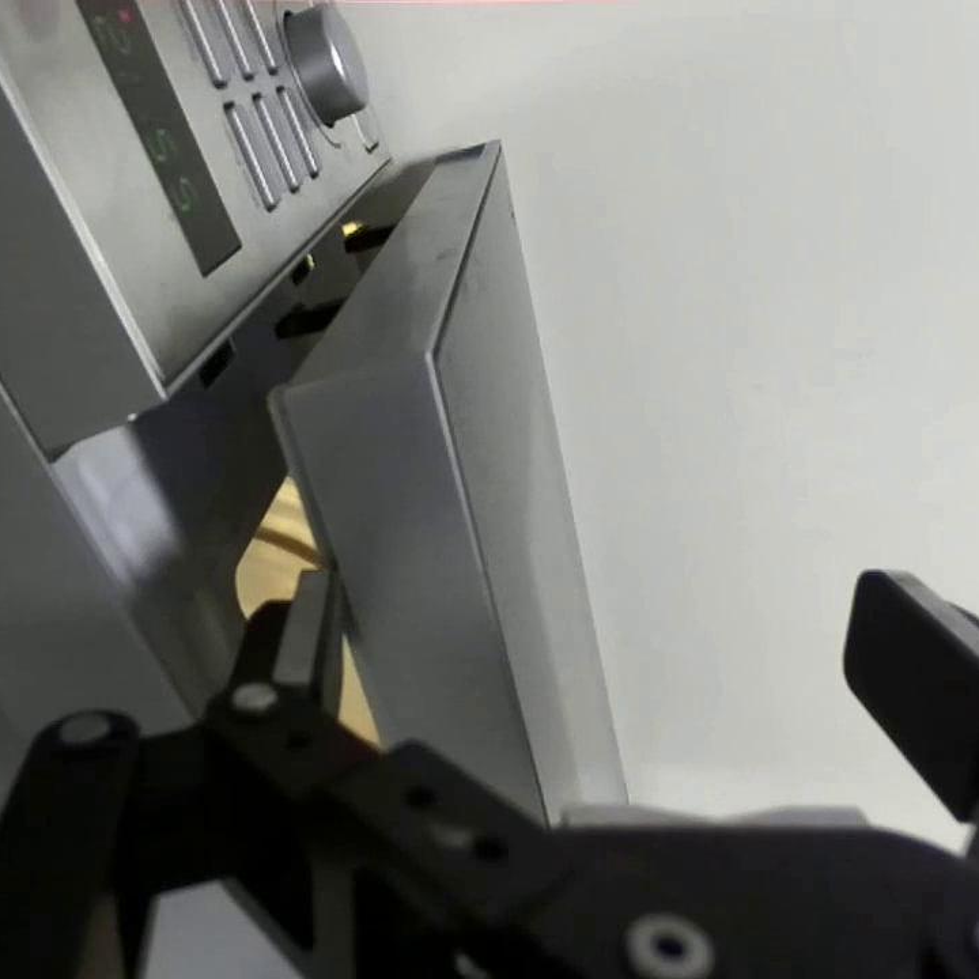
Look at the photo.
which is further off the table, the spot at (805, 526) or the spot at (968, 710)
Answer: The spot at (968, 710).
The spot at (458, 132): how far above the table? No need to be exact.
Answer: 0 millimetres.
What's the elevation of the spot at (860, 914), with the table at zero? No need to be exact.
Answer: 324 millimetres.
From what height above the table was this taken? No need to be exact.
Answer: 379 millimetres.
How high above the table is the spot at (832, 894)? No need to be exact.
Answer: 321 millimetres.
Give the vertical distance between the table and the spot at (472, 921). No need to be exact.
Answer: 328 millimetres.
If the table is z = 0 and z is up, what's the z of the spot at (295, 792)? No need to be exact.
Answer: 310 millimetres.
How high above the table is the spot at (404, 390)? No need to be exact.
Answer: 239 millimetres.
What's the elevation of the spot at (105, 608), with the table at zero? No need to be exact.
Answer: 254 millimetres.
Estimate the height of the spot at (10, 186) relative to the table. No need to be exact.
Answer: 253 millimetres.
